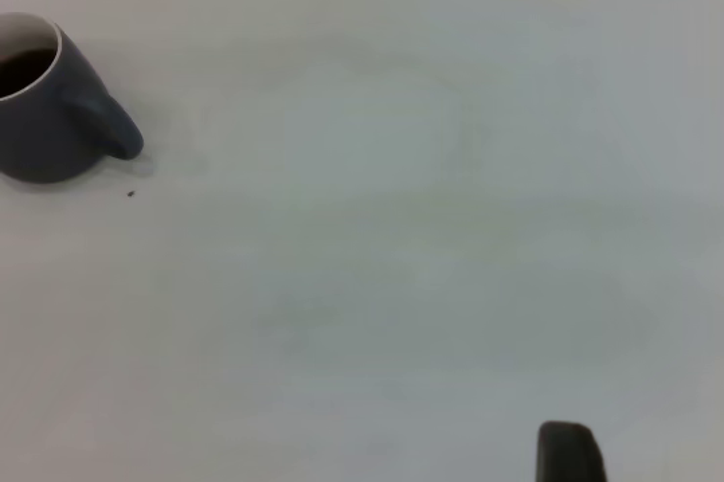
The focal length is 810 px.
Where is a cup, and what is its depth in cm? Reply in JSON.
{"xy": [61, 120], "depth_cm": 53.5}
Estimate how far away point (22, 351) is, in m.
0.508
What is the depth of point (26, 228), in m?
0.552
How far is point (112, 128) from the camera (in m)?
0.553
